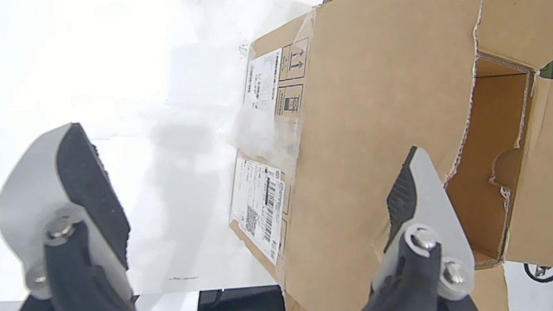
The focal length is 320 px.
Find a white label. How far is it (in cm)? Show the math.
Pixel: (263, 74)
Endpoints: (258, 109), (266, 54)
Size in the image = √((266 − 258)² + (109 − 54)²) = 56 px
Real size ≈ 6.0 cm
Depth = focal length × real size / size in the image = 320 × 6.0 / 56 = 34.3 cm
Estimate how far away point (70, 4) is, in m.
0.325
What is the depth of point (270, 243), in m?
0.287
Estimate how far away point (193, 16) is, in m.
0.371
